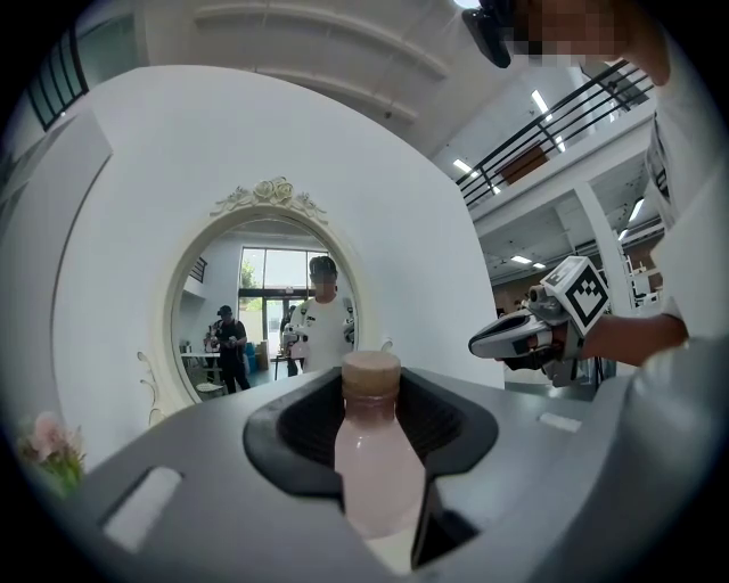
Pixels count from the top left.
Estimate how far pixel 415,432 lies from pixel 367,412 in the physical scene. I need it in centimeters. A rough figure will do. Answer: 3 cm
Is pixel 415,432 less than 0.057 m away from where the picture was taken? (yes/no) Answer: no
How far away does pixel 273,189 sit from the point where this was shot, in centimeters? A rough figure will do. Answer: 30 cm
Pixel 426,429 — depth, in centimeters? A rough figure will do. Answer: 8 cm
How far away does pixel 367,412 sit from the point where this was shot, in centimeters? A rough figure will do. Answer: 9 cm
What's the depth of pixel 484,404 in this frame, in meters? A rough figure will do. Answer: 0.06 m
